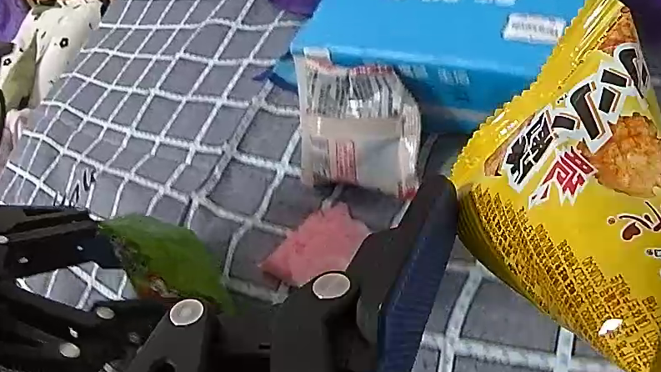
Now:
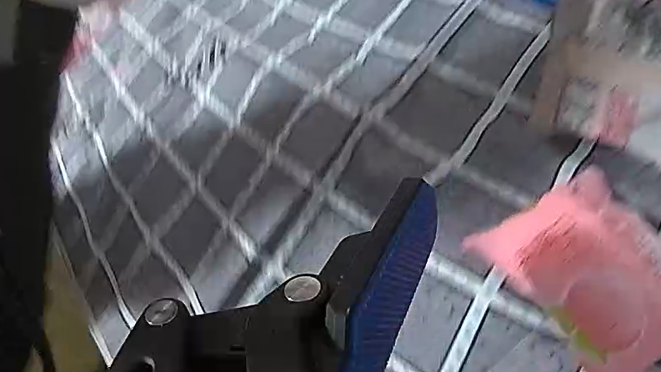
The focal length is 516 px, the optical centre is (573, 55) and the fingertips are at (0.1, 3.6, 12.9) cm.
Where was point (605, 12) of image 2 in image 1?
[322, 90]
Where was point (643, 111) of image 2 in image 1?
[360, 154]
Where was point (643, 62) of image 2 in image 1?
[353, 119]
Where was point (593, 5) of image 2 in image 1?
[314, 87]
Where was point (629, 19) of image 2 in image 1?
[339, 91]
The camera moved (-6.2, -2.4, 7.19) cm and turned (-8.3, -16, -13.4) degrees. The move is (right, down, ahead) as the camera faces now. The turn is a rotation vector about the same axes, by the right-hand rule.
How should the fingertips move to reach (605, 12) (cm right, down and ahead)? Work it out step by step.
Match in image 1: (322, 90)
Lens distortion: too large to triangulate
Estimated depth ≈ 17.7 cm
Right of the camera = (x - centre x) · depth / focal length = (605 - 573) · 17.7 / 516 = 1.1 cm
Down from the camera = (y - centre y) · depth / focal length = (12 - 55) · 17.7 / 516 = -1.5 cm
From the fingertips = (right, down, depth) - fingertips = (1.1, -1.5, 17.7) - (0.1, 3.6, 12.9) = (1.0, -5.1, 4.8) cm
Is that point where the fingertips would close? no
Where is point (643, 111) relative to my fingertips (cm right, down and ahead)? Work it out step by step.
Match in image 1: (360, 154)
Lens distortion: too large to triangulate
Estimated depth ≈ 17.4 cm
Right of the camera = (x - centre x) · depth / focal length = (643 - 573) · 17.4 / 516 = 2.4 cm
Down from the camera = (y - centre y) · depth / focal length = (111 - 55) · 17.4 / 516 = 1.9 cm
From the fingertips = (right, down, depth) - fingertips = (2.4, 1.9, 17.4) - (0.1, 3.6, 12.9) = (2.3, -1.7, 4.5) cm
Is that point where the fingertips would close? no
